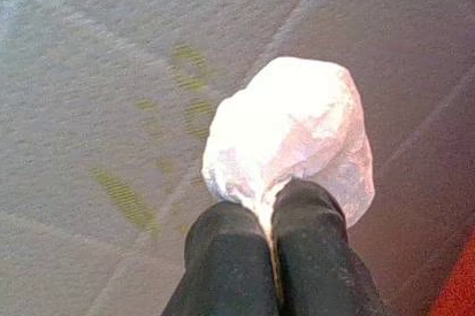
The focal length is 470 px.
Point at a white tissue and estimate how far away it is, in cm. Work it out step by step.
Position in the image: (291, 125)
Edges: (205, 152), (366, 136)
Size in pixels = sqrt((366 - 205)^2 + (152 - 136)^2) = 162 px
Actual size ≈ 3.6 cm
Depth = focal length * actual size / size in pixels = 470 * 3.6 / 162 = 10.4 cm
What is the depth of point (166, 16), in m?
0.200
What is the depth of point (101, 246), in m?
0.253
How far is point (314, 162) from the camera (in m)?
0.098
